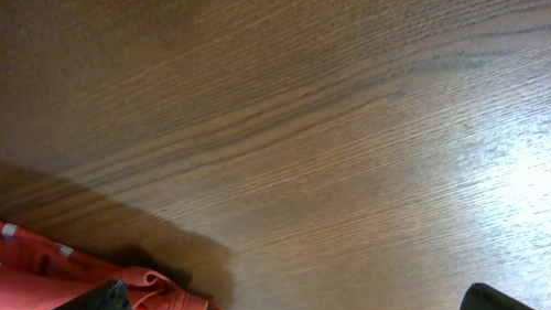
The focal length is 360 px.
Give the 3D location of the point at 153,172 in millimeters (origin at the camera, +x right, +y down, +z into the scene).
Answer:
(-83, 12, 248)

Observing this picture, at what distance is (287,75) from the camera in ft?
0.69

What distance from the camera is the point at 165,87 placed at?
0.728 feet

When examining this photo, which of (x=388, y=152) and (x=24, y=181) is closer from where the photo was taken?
(x=388, y=152)

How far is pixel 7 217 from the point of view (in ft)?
0.92

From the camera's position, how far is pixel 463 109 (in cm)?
20.6

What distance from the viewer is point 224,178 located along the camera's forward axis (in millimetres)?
244

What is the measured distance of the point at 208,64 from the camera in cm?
21.3

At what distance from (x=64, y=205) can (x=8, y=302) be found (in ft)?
0.23

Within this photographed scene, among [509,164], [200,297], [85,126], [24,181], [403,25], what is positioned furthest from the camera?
[200,297]

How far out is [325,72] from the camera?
20.7cm

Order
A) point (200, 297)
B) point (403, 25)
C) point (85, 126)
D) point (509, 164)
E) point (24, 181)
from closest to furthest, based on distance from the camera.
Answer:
point (403, 25)
point (509, 164)
point (85, 126)
point (24, 181)
point (200, 297)

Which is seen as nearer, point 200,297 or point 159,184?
point 159,184

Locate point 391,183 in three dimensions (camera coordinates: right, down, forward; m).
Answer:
(0.077, 0.019, 0.231)

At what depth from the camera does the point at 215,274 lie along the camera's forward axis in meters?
0.28

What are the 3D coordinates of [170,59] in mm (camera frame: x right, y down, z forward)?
(-61, -56, 215)

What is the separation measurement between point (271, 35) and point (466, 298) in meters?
0.16

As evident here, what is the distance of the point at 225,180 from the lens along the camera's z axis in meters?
0.24

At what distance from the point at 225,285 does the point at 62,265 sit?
12.4 centimetres

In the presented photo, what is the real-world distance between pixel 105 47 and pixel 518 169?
26.3 centimetres

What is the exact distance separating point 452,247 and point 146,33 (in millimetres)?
245

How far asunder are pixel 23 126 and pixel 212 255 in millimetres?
154

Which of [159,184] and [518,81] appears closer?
[518,81]
